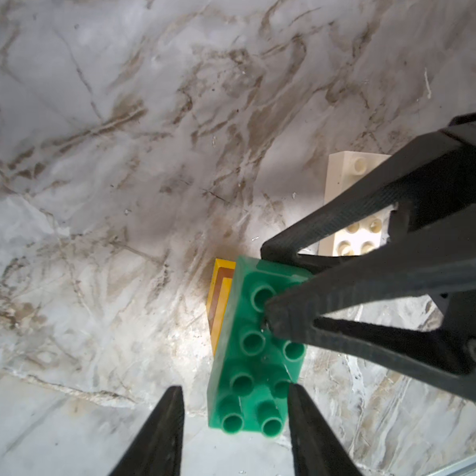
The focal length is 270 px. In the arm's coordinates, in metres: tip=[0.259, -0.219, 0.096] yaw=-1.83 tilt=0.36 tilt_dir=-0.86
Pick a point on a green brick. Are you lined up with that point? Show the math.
Green brick: at (257, 350)
Where the gripper would land: (235, 390)
Offset right in the picture ≈ 0.007 m
Offset up in the picture ≈ 0.015 m
Picture right, in the arm's axes = (cos(yaw), sin(yaw)) = (cos(-1.83), sin(-1.83)) = (-0.256, -0.967)
Picture up, in the arm's axes = (-sin(yaw), cos(yaw)) = (0.967, -0.256)
Move = offset right × picture right + offset up × picture up = 0.007 × (-0.256, -0.967) + 0.015 × (0.967, -0.256) = (0.013, -0.011) m
Goal = tip + move = (0.259, -0.219) + (0.013, -0.011) = (0.272, -0.230) m
Length of the move = √(0.013² + (-0.011)²) = 0.017 m
Lined up (within 0.02 m)? 0.017 < 0.02, so yes
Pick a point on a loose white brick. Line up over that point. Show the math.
Loose white brick: at (339, 176)
Where the gripper would land: (235, 390)
Offset right in the picture ≈ 0.076 m
Offset up in the picture ≈ 0.077 m
Picture right, in the arm's axes = (cos(yaw), sin(yaw)) = (cos(-1.83), sin(-1.83)) = (-0.256, -0.967)
Picture up, in the arm's axes = (-sin(yaw), cos(yaw)) = (0.967, -0.256)
Move = offset right × picture right + offset up × picture up = 0.076 × (-0.256, -0.967) + 0.077 × (0.967, -0.256) = (0.055, -0.093) m
Goal = tip + move = (0.259, -0.219) + (0.055, -0.093) = (0.314, -0.312) m
Length of the move = √(0.055² + (-0.093)²) = 0.108 m
Lined up before moving (within 0.02 m)? 0.108 ≥ 0.02, so no
